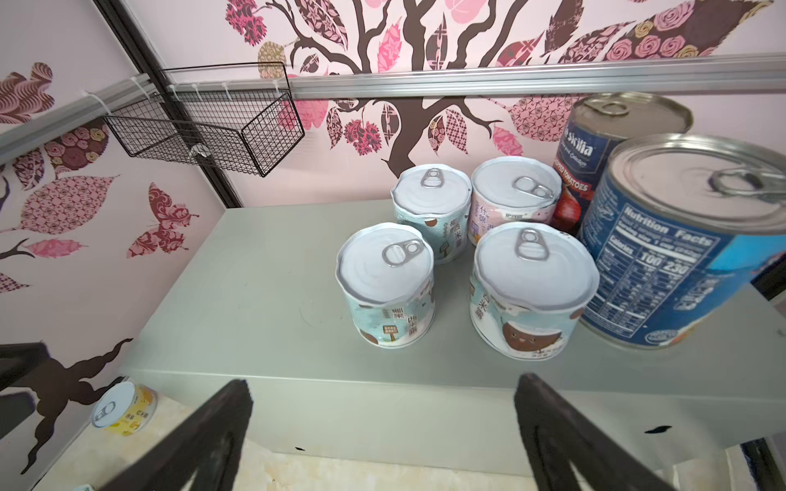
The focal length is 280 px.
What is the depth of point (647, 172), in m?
0.157
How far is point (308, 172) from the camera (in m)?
0.712
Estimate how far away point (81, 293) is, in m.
0.582
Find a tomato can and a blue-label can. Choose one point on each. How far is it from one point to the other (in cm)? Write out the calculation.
Tomato can: at (595, 140), depth ≈ 20.4 cm
Blue-label can: at (663, 238), depth ≈ 14.3 cm
Gap across the image ≈ 6.8 cm
Depth gap = 20.4 - 14.3 = 6.1 cm
Distance = √(gap across the image² + depth gap²) = √(6.8² + 6.1²) = 9.1 cm
